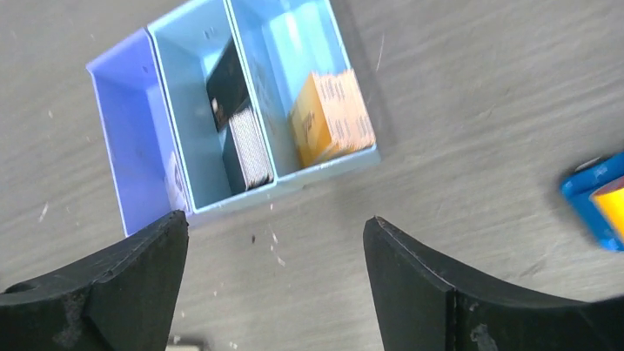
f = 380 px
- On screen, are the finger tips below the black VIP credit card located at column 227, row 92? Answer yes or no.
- yes
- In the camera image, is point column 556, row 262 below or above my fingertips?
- below
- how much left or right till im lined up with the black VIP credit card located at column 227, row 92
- 46 millimetres left
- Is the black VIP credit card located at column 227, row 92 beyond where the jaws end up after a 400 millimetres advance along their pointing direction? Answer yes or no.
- no
